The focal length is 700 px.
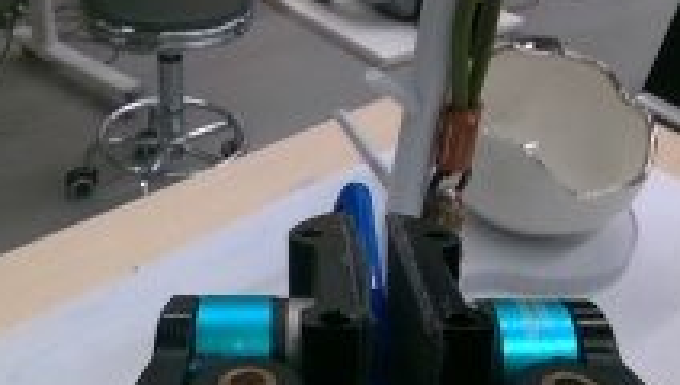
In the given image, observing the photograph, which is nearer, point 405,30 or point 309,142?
point 309,142

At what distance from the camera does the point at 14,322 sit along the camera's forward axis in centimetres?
37.6

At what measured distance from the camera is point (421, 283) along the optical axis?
0.091 meters

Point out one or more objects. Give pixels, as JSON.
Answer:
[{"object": "blue tag", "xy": [357, 229]}]

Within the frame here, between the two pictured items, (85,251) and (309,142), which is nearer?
(85,251)

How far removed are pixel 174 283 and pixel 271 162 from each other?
0.570 feet

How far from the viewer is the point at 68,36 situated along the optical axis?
6.893 ft

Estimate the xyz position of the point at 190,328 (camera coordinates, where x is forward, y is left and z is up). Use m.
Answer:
(0.084, 0.019, -0.017)

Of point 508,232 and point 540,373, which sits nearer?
point 540,373

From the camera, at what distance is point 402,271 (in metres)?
0.095

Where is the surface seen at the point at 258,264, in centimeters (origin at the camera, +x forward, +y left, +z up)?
(43.0, 5.1, -4.5)

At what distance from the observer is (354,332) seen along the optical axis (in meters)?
0.080

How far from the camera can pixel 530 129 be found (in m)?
0.496

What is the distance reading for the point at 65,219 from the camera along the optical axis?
1.417m

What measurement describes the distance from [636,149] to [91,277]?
35.1cm

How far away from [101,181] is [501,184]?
127.5 cm

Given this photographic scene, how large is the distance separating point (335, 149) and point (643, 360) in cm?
28.4

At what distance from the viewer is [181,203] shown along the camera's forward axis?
49.3 cm
